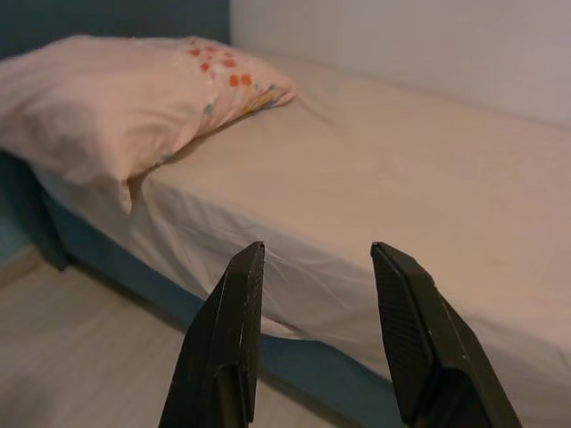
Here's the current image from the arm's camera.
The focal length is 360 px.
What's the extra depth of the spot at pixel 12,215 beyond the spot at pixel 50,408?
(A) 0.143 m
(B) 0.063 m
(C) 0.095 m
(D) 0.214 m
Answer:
(A)
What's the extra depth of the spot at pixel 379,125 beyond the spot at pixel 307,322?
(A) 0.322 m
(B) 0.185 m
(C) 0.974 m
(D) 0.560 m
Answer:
(A)
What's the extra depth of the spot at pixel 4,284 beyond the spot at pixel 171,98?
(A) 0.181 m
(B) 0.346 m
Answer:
(B)
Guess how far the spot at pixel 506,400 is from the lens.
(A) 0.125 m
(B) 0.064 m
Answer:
(B)
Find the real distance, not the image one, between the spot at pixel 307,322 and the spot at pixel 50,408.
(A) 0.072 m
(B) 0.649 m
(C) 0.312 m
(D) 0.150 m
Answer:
(B)
